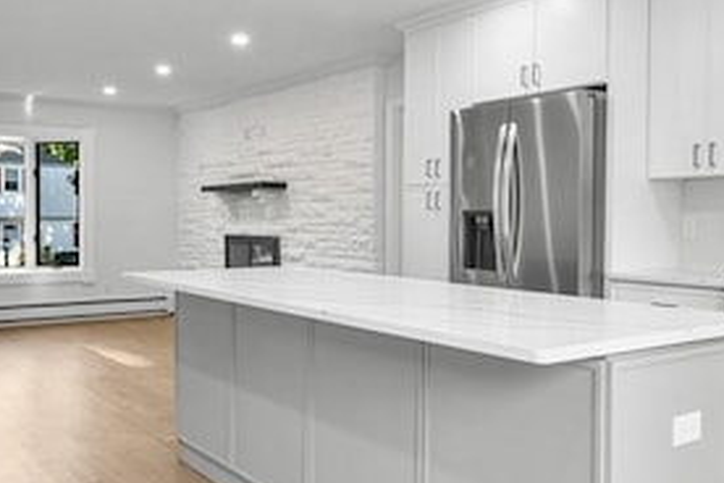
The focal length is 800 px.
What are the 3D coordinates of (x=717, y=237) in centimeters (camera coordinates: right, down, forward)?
(184, -2, 414)

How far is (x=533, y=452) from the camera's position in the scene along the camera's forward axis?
6.47 feet

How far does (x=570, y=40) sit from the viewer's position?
4138mm

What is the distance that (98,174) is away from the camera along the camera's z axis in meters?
8.94

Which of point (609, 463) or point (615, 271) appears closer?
point (609, 463)

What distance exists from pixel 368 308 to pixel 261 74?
17.3ft

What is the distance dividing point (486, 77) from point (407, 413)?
2.71 m

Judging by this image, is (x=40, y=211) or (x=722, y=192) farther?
(x=40, y=211)

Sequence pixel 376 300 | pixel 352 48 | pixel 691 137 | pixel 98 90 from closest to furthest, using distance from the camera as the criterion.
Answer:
1. pixel 376 300
2. pixel 691 137
3. pixel 352 48
4. pixel 98 90

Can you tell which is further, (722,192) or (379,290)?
(722,192)

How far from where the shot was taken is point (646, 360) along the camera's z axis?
1.87 m

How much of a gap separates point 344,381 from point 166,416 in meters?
2.36

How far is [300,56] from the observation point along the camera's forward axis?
6.43 meters

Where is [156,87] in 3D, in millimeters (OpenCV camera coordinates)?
(-2062, -1536, 7940)

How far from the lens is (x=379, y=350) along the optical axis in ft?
8.20

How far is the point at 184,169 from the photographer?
368 inches

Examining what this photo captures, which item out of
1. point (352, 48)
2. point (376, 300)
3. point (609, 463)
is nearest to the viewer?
point (609, 463)

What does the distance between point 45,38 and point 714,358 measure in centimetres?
518

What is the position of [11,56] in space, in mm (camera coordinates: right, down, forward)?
(-2791, -1474, 6310)

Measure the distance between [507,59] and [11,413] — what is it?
355 centimetres

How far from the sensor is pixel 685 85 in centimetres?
393

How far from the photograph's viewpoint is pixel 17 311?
8444mm

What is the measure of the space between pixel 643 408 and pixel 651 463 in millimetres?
139
